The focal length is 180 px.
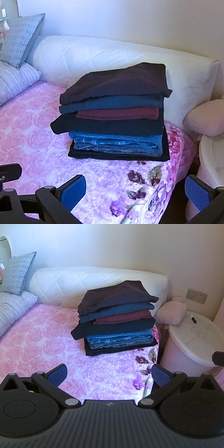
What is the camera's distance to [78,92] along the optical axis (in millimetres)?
549

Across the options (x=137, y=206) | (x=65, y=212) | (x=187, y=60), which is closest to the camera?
(x=65, y=212)

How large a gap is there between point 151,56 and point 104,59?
22.6cm

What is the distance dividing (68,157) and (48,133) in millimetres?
178

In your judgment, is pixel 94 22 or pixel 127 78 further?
pixel 94 22

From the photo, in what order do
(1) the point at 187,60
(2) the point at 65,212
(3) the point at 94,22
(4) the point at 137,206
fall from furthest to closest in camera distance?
(3) the point at 94,22, (1) the point at 187,60, (4) the point at 137,206, (2) the point at 65,212

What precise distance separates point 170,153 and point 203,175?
0.14 metres

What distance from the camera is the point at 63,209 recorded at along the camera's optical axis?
69mm

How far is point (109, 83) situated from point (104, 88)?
21 millimetres

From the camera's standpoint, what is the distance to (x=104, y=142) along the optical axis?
56.9 cm

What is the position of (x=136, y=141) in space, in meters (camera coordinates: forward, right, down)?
(0.546, 0.074, 0.087)

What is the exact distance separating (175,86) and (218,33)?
0.30m

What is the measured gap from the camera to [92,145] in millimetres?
588

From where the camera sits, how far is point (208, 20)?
0.62m

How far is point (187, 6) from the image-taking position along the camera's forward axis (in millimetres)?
644

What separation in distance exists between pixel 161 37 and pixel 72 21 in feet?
1.81

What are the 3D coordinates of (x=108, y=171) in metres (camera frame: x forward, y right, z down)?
(0.559, -0.012, 0.185)

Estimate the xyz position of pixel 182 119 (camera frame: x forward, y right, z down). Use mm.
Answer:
(711, 284, 27)

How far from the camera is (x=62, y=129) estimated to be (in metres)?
0.56

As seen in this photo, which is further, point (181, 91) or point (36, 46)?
point (36, 46)

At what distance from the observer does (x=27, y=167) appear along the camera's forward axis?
615 mm

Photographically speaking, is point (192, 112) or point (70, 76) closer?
point (192, 112)

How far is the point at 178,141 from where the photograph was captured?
0.65 m
